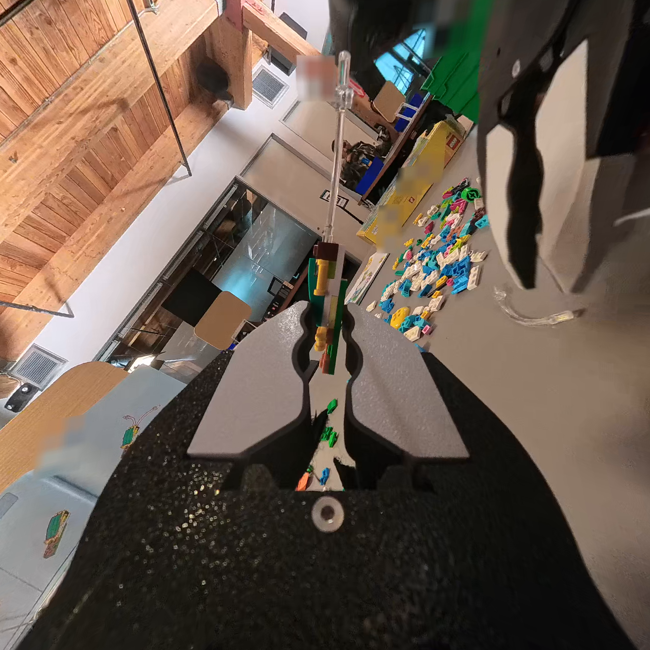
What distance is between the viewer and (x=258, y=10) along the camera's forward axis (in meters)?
2.944

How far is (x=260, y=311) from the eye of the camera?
3.998m

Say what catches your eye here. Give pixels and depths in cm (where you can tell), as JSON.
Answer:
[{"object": "instruction booklet", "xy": [366, 278]}, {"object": "yellow lego box", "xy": [415, 186]}, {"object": "curved rod", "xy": [532, 321], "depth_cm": 16.3}, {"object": "straight clear rod", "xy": [338, 154]}]

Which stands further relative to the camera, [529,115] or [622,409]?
[529,115]

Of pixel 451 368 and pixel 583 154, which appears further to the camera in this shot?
pixel 451 368

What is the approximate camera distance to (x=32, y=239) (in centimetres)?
294.1

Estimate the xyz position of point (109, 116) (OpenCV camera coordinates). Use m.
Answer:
(-1.963, -1.898, 2.489)

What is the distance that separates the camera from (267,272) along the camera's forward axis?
4.121 meters

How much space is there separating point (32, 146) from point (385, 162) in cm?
298.3

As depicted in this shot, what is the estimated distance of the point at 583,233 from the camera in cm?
10.9

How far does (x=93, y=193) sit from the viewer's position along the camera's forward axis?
10.787 feet

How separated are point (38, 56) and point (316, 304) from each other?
3.653 m

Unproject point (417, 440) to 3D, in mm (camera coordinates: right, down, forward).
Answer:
(23, 28, 67)

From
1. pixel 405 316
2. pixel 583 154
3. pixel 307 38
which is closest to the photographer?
pixel 583 154

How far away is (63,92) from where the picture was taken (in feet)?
7.804

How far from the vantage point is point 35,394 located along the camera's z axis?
313.3 cm

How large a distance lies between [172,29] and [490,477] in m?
4.252

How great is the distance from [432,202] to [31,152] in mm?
3428
